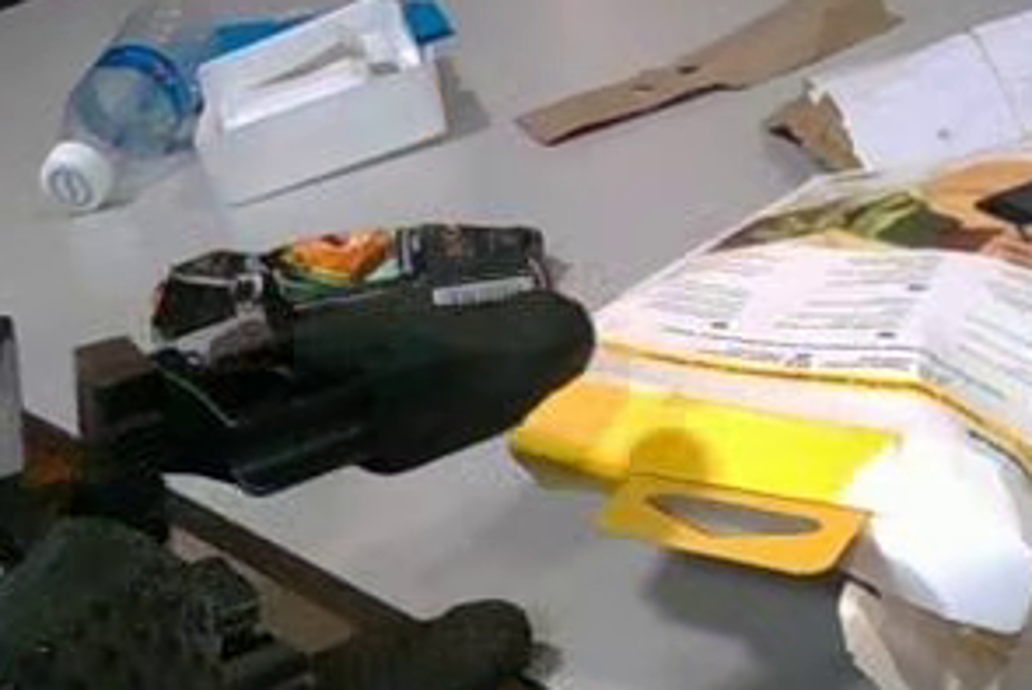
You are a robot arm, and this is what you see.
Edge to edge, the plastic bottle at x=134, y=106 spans 5.6 centimeters.
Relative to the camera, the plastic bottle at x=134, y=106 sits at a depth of 65.2 centimeters.
